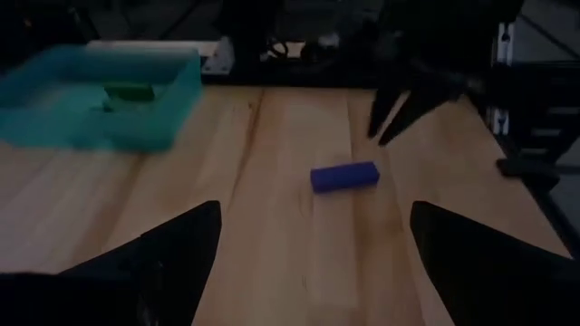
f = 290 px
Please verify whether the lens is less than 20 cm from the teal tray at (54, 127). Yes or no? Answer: no
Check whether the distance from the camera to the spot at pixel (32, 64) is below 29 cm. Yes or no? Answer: no
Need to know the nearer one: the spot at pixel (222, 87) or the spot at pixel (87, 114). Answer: the spot at pixel (87, 114)
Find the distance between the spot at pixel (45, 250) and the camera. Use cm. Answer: 28.9 cm
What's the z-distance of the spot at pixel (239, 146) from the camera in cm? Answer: 39.7 cm
